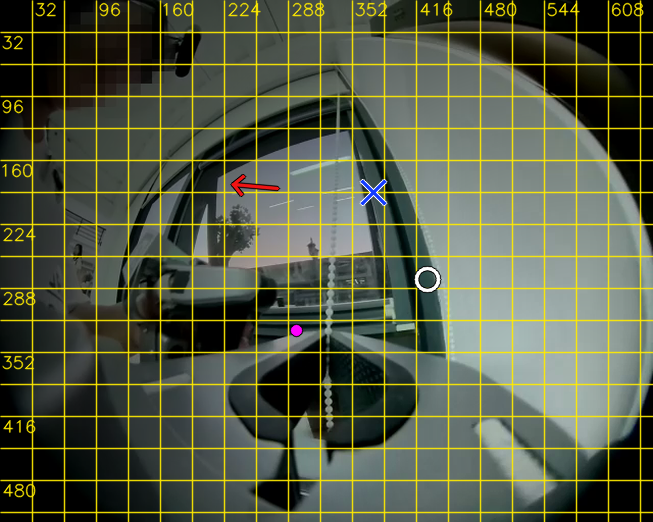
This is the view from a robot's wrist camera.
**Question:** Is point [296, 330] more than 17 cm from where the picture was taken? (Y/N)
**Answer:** Y

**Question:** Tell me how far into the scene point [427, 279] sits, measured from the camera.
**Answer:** It's about 23.3 cm away.

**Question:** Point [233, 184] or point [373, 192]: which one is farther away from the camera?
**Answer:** Point [233, 184] is further.

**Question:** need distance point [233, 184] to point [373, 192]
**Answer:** Best guess: 60.9 cm.

